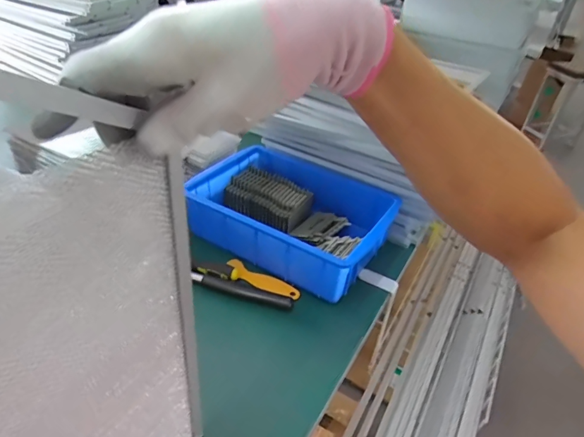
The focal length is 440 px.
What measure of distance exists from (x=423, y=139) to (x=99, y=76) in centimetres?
17.8

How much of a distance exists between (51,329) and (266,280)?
1.201 ft

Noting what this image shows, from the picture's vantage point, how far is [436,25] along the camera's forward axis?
4.201 ft

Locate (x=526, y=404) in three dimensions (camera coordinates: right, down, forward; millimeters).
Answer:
(659, 524, 1224)

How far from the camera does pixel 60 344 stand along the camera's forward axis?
281mm

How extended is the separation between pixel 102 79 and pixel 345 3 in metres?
0.12

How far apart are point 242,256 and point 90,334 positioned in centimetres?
36.9

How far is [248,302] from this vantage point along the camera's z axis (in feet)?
1.93

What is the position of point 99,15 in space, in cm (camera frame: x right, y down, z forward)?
(-44.8, -47.2, 101.1)

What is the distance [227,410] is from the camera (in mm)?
474

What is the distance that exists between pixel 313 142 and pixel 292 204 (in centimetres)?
11.2

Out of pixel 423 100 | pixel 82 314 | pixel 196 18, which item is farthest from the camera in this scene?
pixel 82 314

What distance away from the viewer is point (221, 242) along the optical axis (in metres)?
0.67

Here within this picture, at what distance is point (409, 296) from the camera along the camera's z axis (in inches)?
34.64

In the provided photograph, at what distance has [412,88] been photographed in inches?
9.53

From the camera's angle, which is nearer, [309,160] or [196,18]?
[196,18]

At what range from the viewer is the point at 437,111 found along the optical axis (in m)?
0.25

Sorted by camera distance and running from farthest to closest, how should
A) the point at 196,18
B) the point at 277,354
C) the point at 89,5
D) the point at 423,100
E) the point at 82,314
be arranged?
the point at 89,5, the point at 277,354, the point at 82,314, the point at 423,100, the point at 196,18

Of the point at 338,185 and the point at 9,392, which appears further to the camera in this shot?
the point at 338,185

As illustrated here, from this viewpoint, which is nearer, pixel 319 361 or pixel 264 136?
pixel 319 361

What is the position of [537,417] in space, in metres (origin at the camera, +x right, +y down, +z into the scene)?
(0.683, 0.554, 1.210)

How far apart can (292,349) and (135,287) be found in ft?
0.95

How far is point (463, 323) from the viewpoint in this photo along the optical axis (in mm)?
833
